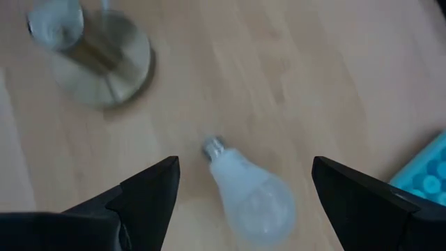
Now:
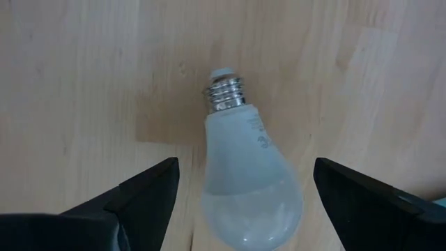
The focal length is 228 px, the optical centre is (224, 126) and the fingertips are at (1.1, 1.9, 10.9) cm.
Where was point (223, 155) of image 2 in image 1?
[226, 182]
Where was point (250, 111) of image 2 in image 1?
[230, 151]
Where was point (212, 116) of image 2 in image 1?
[212, 164]
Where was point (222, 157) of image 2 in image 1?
[226, 183]
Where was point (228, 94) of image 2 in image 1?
[215, 147]
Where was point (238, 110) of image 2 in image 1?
[223, 153]
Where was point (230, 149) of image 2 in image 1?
[226, 178]
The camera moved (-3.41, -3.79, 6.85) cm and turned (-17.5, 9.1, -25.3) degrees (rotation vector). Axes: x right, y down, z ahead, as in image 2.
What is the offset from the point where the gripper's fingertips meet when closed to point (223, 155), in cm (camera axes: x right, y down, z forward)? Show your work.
Same point in image 1: (226, 182)
Lens distortion: small
With the camera's turn undone = (226, 182) rotated by (17.5, -9.1, 25.3) degrees = (182, 101)
Shift in y = 101 - 155 = -54 px
Pixels from centre = 101 - 126 = -25 px
Depth = (focal length * move down - pixels from centre * move ahead) / shift = (228 * (-3.79) - (-25) * 6.85) / (-54) = (-864.12 - (-171.25)) / (-54) = -692.87 / (-54) = 12.8 cm
Right of the camera = (x - centre x) * depth / focal length = (223 - 224) * 12.8 / 228 = -0.1 cm
Down from the camera = (y - centre y) * depth / focal length = (155 - 126) * 12.8 / 228 = 1.6 cm
From the fingertips = (right, down, depth) - fingertips = (-0.1, 1.6, 12.8) - (1.1, 1.9, 10.9) = (-1.2, -0.3, 1.9) cm
Between the fingers? no
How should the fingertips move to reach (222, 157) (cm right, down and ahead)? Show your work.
Same point in image 1: (226, 183)
Lens distortion: small
With the camera's turn undone = (226, 183) rotated by (17.5, -9.1, 25.3) degrees = (182, 102)
Shift in y = 102 - 157 = -55 px
Pixels from centre = 102 - 126 = -24 px
Depth = (focal length * move down - pixels from centre * move ahead) / shift = (228 * (-3.79) - (-24) * 6.85) / (-55) = (-864.12 - (-164.4)) / (-55) = -699.72 / (-55) = 12.7 cm
Right of the camera = (x - centre x) * depth / focal length = (222 - 224) * 12.7 / 228 = -0.1 cm
Down from the camera = (y - centre y) * depth / focal length = (157 - 126) * 12.7 / 228 = 1.7 cm
From the fingertips = (right, down, depth) - fingertips = (-0.1, 1.7, 12.7) - (1.1, 1.9, 10.9) = (-1.2, -0.2, 1.8) cm
Between the fingers? no
